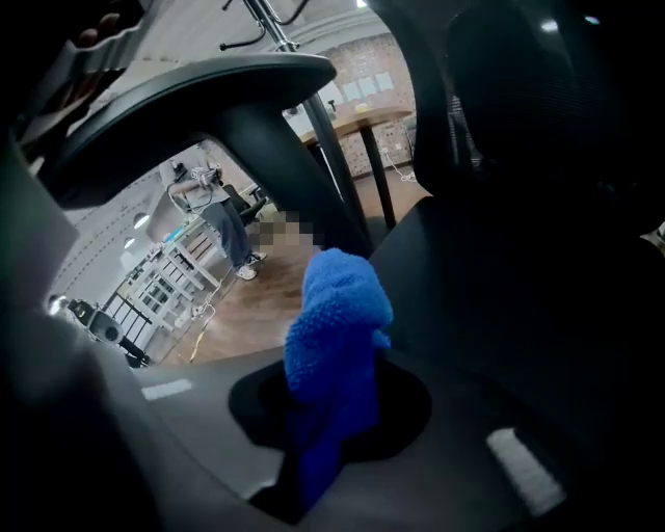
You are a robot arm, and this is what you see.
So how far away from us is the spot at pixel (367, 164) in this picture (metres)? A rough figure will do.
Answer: around 2.3 m
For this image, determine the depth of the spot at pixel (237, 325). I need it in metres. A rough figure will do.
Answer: around 1.0 m
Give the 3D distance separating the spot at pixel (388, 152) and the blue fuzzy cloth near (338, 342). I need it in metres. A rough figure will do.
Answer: around 2.9 m
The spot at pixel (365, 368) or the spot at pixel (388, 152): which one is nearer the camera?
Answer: the spot at pixel (365, 368)
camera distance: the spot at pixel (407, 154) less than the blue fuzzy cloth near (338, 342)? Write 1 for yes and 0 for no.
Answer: 0
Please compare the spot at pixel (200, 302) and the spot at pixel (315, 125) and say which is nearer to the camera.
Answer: the spot at pixel (315, 125)
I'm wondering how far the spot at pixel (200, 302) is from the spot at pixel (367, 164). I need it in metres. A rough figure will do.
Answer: around 3.1 m
